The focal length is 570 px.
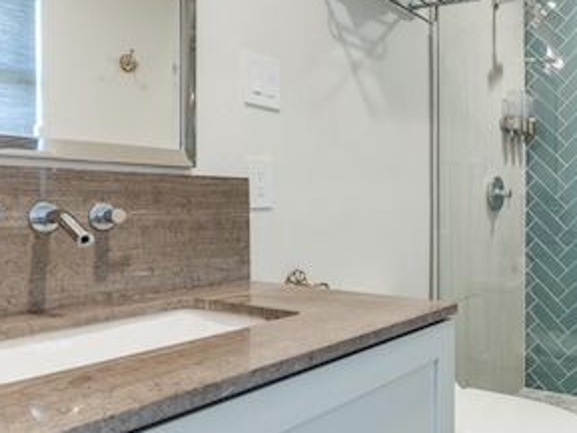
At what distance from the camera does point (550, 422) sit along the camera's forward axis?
1455mm

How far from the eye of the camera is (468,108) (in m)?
2.29

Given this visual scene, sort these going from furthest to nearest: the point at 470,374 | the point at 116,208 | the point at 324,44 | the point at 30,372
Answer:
the point at 470,374
the point at 324,44
the point at 116,208
the point at 30,372

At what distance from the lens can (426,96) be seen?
2.09 meters

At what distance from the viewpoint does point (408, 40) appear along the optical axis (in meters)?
2.00

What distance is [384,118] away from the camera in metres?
1.88

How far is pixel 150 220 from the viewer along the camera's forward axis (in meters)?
1.20

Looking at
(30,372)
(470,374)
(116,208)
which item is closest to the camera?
(30,372)

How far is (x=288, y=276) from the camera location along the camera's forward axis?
1.51 m

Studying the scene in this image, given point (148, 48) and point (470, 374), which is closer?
point (148, 48)

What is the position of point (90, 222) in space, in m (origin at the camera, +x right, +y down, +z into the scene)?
(-0.34, 0.01, 1.11)

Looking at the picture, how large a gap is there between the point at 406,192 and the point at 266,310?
1.09 metres

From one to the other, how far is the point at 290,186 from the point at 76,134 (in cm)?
56

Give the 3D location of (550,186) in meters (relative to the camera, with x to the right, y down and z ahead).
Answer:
(1.23, -0.14, 2.50)

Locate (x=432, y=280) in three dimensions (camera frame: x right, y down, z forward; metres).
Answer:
(0.56, 0.25, 2.12)

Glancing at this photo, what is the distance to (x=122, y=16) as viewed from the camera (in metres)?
1.21

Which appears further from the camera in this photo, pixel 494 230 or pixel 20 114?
pixel 494 230

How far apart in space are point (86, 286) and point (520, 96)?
2.03m

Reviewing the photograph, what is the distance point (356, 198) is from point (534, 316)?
1.34 meters

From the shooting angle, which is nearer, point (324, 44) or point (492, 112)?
point (324, 44)

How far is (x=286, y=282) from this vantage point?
1508 mm

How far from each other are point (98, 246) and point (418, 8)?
1.42 meters

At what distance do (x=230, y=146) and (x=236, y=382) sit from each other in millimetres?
840
